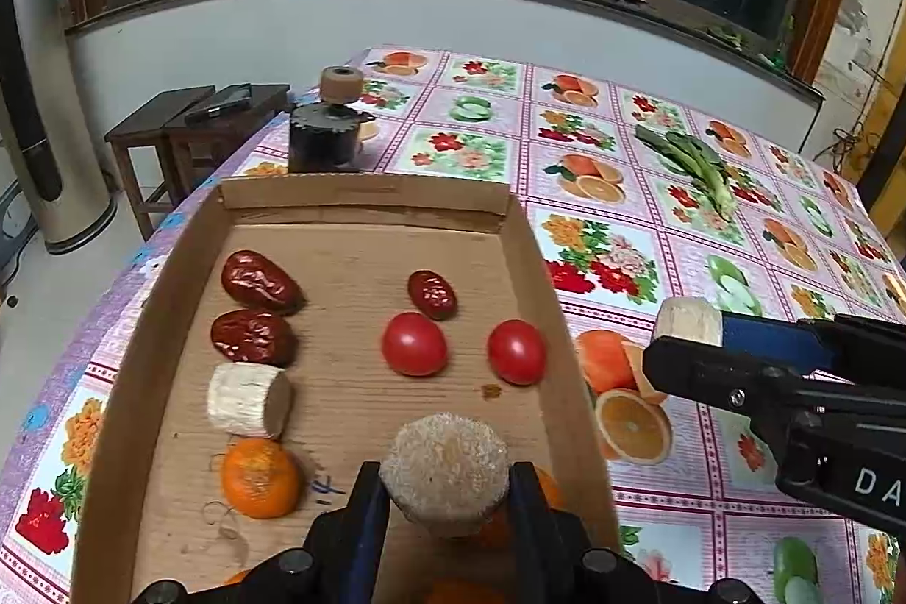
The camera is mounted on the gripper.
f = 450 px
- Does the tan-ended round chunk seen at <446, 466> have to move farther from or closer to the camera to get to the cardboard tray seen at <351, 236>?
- Farther
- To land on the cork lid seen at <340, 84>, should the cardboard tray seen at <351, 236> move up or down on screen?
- Up
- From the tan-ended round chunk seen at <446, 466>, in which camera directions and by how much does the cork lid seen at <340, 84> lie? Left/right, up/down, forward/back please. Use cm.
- 7.7 cm to the left, 22.7 cm up and 17.2 cm forward
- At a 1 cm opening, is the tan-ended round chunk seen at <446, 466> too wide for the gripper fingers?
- Yes
